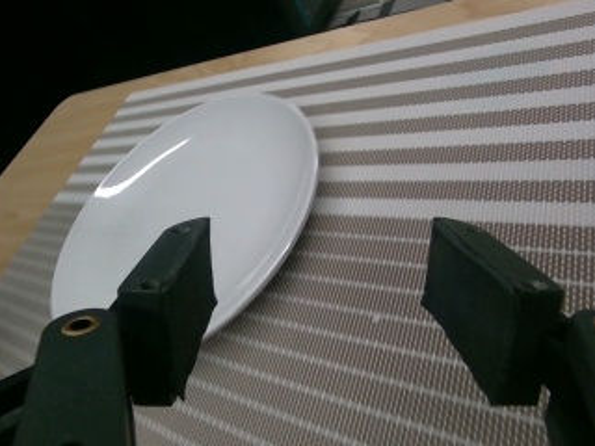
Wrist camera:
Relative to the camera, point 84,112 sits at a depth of 488 mm.
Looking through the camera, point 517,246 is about 166 mm away.
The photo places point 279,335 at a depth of 192 mm.
